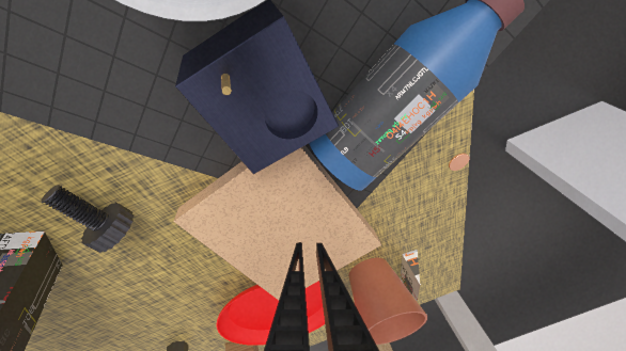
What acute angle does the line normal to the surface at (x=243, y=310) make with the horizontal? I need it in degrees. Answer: 90°.
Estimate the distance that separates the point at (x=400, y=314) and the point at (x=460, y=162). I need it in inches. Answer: 7.0 inches.
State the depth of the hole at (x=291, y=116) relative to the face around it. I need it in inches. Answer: 0.3 inches.
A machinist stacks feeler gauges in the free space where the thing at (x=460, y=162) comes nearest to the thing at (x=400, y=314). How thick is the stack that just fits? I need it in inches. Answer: 6.0 inches.
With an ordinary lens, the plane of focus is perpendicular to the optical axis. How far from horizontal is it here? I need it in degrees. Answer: 43°.
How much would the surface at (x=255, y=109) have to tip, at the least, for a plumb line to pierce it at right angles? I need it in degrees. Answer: 0°.
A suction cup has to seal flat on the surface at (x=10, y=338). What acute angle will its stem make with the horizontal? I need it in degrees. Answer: 0°.
